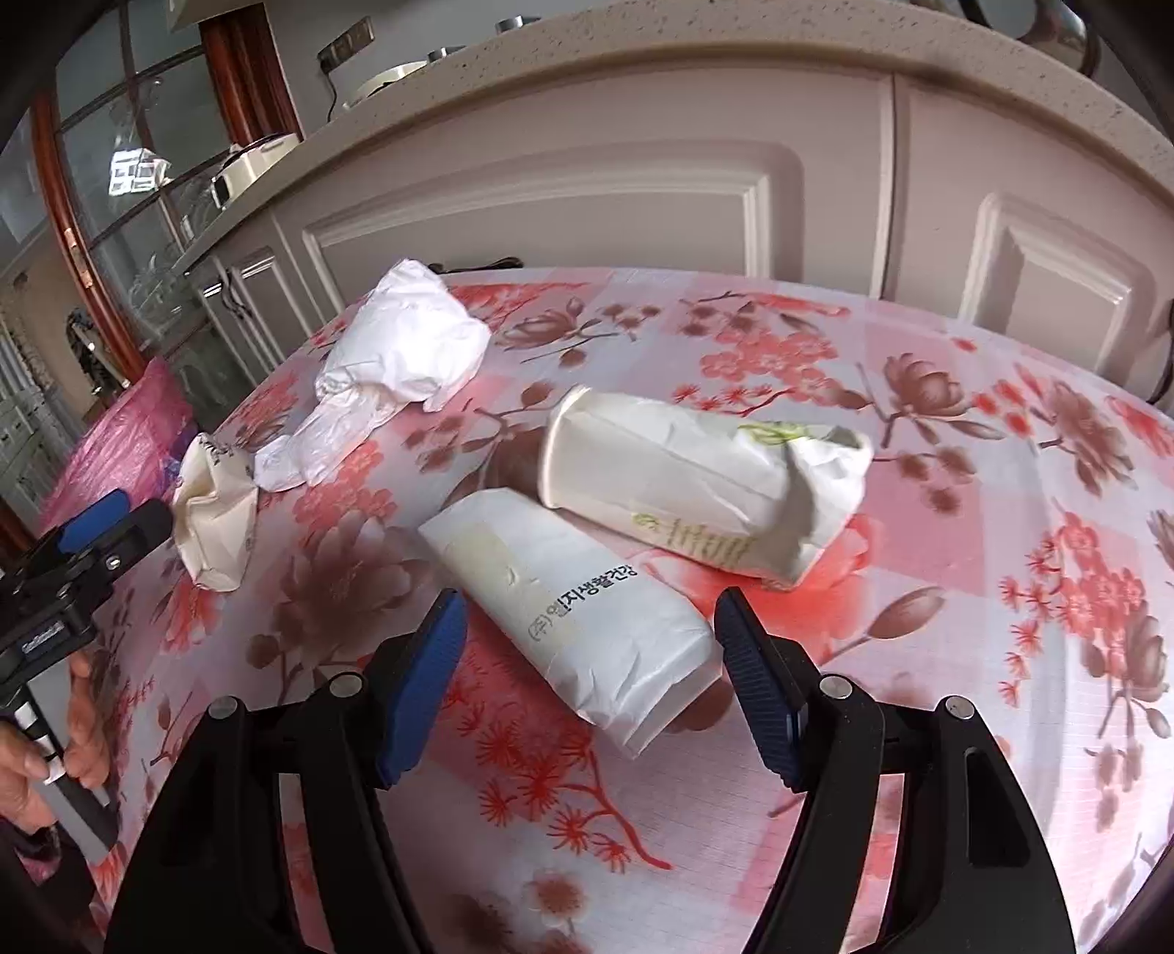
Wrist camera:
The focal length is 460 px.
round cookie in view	0
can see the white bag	1
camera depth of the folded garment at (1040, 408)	Can't see any folded garment
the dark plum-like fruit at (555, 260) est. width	Dark plum-like fruit not visible
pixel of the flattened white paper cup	(571, 593)
